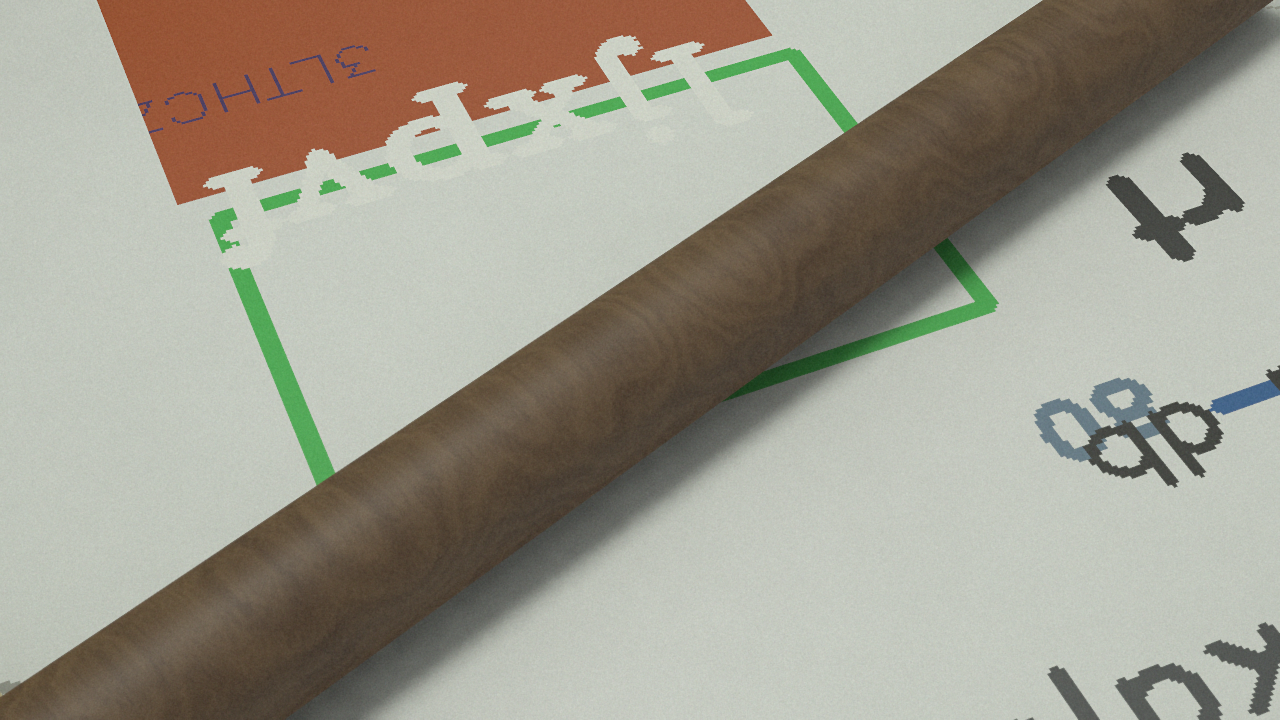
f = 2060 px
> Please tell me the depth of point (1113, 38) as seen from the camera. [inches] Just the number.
14.2
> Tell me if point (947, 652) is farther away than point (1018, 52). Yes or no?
No.
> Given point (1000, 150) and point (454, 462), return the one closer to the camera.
point (454, 462)
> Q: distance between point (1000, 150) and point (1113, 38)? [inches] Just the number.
1.3
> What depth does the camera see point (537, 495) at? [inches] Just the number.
11.8
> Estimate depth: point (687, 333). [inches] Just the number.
12.3
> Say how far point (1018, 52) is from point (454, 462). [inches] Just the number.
5.1
